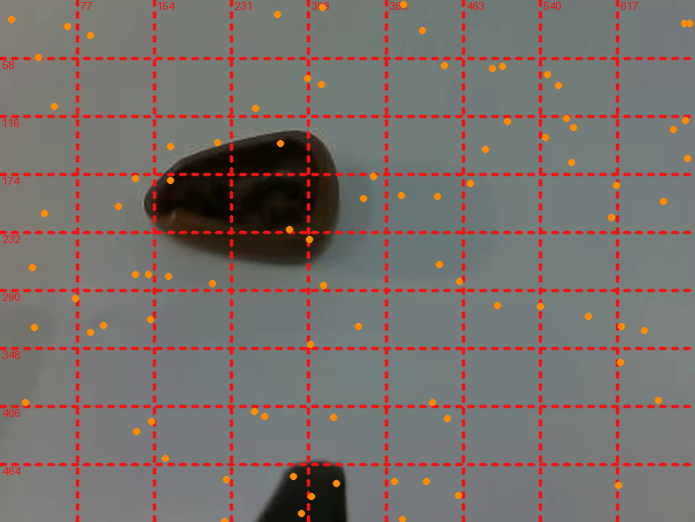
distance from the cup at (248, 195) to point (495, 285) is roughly 13.3 centimetres
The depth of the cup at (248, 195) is 52.0 centimetres.
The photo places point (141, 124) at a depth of 57.3 centimetres.
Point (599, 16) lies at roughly 60.7 centimetres from the camera.
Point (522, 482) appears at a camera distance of 41.8 centimetres.
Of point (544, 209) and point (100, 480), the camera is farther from point (544, 209).
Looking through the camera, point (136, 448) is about 44.3 centimetres away.
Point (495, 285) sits 48.4 centimetres from the camera.
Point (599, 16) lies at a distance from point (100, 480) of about 38.5 centimetres.
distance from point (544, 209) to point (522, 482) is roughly 15.2 centimetres
